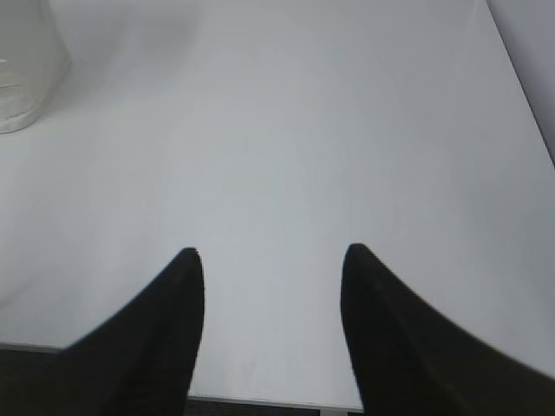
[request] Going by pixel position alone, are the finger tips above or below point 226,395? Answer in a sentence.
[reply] In the picture, the finger tips are above point 226,395.
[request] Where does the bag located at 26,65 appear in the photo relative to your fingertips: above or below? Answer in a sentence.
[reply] The bag located at 26,65 appears above the fingertips in the photo.
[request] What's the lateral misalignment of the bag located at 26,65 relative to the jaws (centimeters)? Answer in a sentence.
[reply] Compared with the fingertips, the bag located at 26,65 sits off to the side by 21.5 cm left.
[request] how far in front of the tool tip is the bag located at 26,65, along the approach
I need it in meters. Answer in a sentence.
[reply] Along where the gripper points, the separation between its tips and the bag located at 26,65 is 0.300 m.
